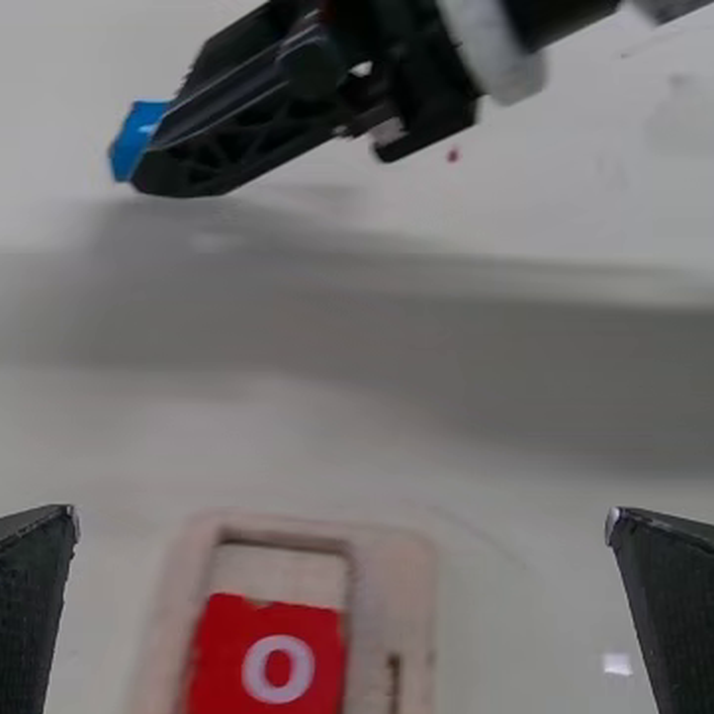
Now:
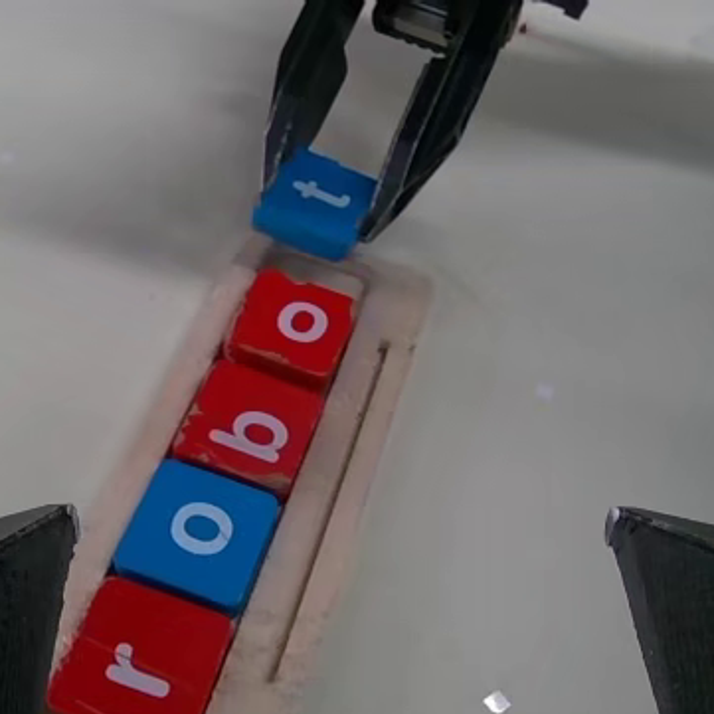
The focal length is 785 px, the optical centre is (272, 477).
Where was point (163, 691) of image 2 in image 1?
out of view
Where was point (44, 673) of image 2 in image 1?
on the gripper
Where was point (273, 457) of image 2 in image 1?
out of view
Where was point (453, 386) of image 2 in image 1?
[498, 690]
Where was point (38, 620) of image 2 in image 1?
on the gripper
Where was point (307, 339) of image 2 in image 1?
[290, 693]
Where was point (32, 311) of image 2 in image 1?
out of view
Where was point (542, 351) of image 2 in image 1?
[598, 598]
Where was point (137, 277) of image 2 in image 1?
hidden
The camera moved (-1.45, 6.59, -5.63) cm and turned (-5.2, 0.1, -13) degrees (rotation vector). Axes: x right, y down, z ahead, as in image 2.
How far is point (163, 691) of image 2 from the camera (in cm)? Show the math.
In image 1: out of view, so can't triangulate
Depth by eye ≈ 16.1 cm
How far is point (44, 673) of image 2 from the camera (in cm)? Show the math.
In image 1: it moves with the camera, so can't triangulate
Depth by eye ≈ 9.1 cm
